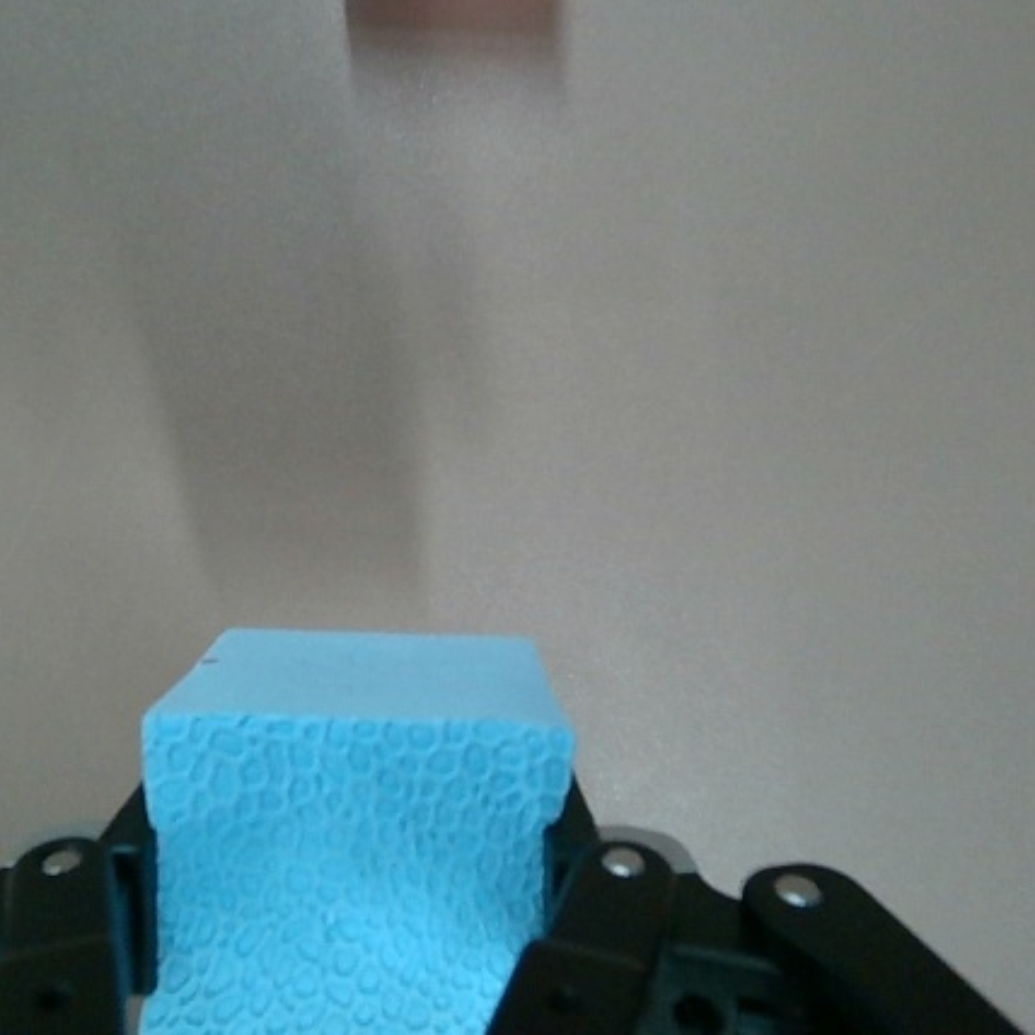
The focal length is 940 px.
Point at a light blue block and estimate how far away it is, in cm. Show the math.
Location: (356, 791)
Endpoints: (158, 833), (540, 833)
Size in the image = 540 - 158 = 382 px
Actual size: about 5.0 cm
Depth = focal length * actual size / size in the image = 940 * 5.0 / 382 = 12.3 cm
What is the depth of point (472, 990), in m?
0.122
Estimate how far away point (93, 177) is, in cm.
26.8
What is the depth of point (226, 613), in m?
0.281
